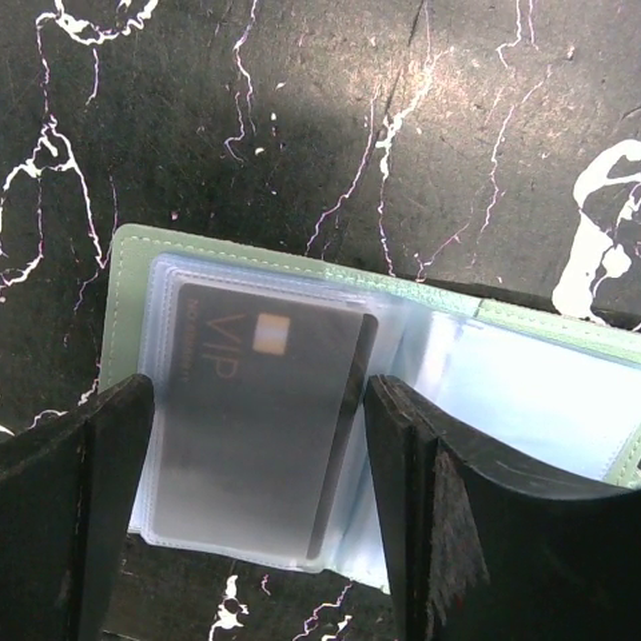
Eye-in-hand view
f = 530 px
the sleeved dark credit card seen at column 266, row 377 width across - 5.6 centimeters
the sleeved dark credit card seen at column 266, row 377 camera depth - 15.4 centimeters
